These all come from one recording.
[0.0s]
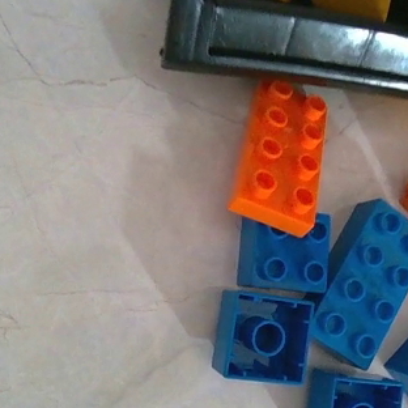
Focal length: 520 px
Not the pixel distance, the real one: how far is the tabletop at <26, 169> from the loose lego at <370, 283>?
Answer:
14.1 cm.
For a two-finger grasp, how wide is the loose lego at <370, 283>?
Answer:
3.5 cm.
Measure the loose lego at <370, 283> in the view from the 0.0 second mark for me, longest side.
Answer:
6.2 cm.
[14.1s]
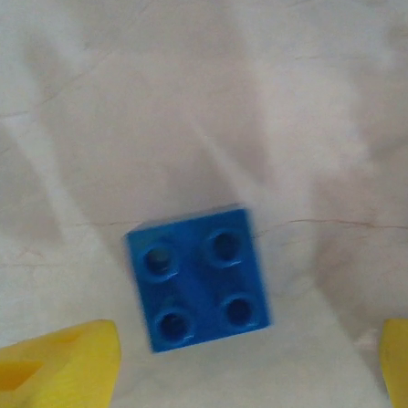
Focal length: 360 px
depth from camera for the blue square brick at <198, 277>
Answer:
9.2 cm.
